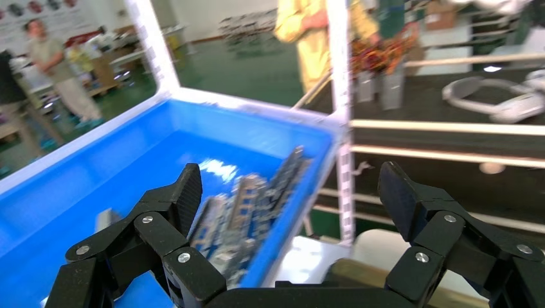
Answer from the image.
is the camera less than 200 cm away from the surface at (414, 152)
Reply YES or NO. YES.
